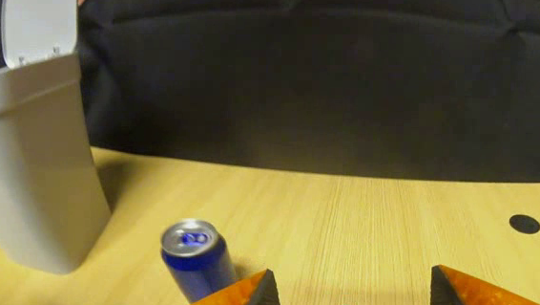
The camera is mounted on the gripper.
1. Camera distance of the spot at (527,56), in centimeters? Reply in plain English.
The spot at (527,56) is at a depth of 34.3 cm.
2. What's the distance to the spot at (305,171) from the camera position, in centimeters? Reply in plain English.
Looking through the camera, the spot at (305,171) is about 59.0 cm away.
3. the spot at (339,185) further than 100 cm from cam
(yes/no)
No.
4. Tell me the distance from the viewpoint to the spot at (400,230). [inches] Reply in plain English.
From the viewpoint of this photo, the spot at (400,230) is 15.8 in away.
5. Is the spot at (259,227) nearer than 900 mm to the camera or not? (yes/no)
Yes.
